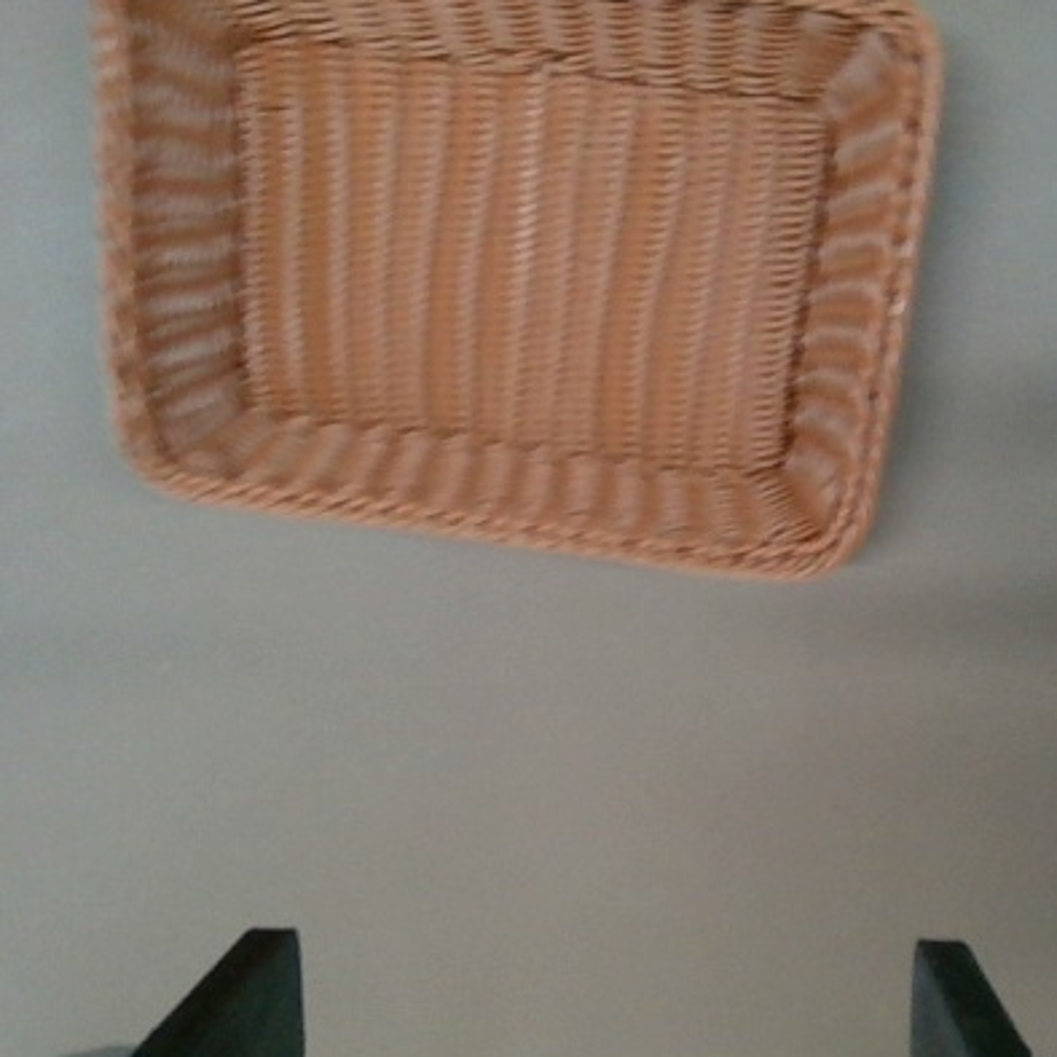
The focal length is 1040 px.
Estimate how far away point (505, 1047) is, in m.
0.603
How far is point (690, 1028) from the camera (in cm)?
59.5
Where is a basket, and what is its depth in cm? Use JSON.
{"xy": [508, 242], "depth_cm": 48.7}
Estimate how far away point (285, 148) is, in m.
0.481
